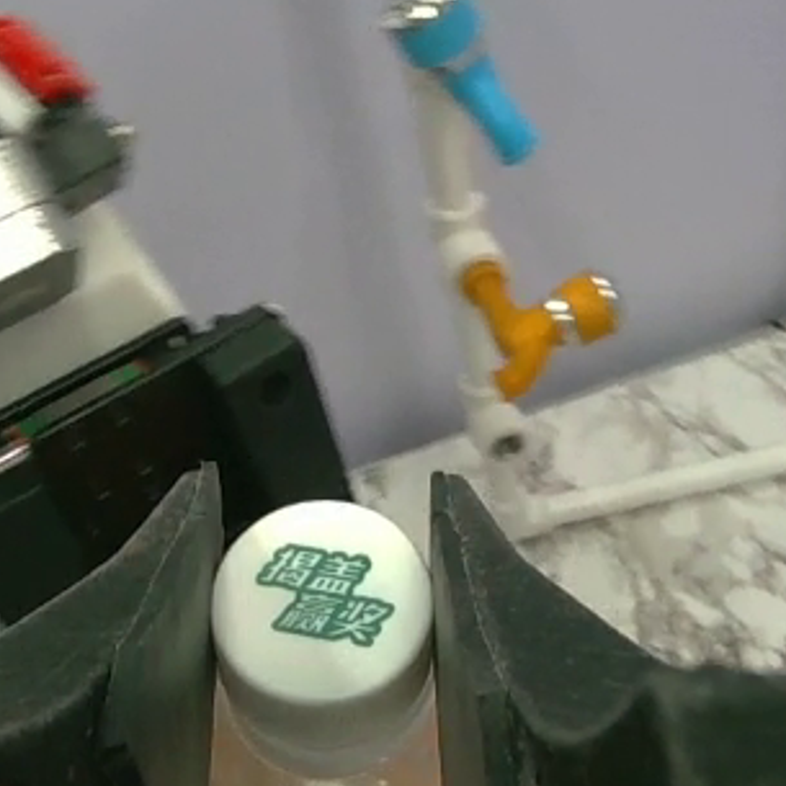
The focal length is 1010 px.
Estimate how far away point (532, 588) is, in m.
0.097
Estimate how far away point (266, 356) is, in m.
0.211
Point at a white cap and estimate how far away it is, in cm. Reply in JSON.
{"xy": [323, 601], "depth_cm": 12.6}
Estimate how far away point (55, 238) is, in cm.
17.5
